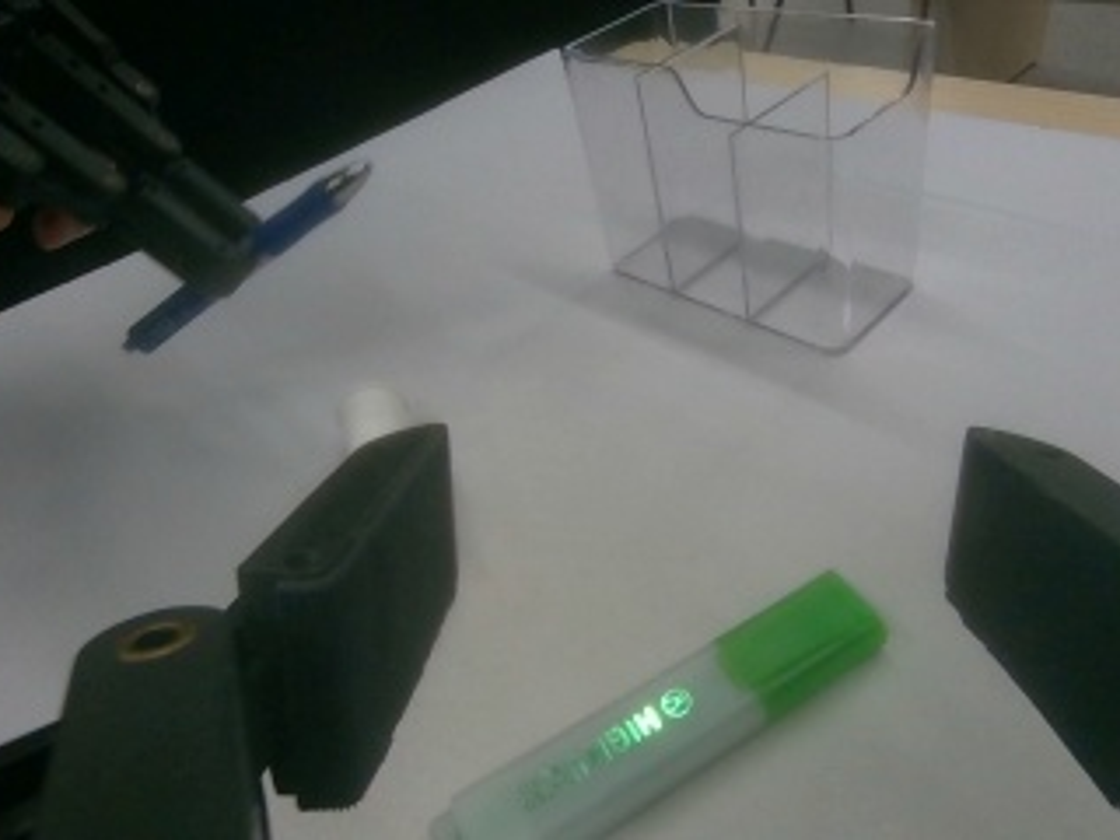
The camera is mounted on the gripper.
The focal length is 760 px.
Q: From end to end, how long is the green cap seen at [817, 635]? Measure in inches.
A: 1.6 in
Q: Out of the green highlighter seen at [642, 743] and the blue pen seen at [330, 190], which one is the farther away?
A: the blue pen
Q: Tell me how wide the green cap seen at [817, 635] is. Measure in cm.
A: 2.3 cm
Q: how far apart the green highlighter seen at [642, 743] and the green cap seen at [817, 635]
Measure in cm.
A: 5.1 cm
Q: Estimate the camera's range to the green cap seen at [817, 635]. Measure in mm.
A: 193 mm
